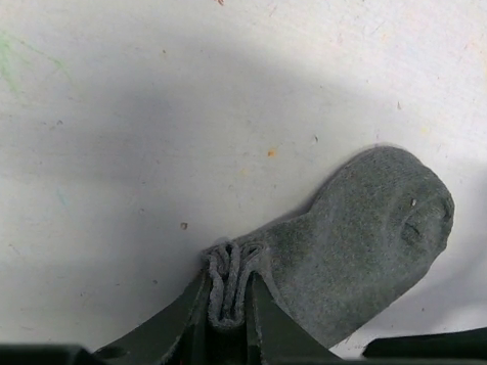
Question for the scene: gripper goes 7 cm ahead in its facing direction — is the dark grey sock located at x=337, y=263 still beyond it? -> no
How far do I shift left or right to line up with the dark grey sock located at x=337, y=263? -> Approximately 4.7 cm right.
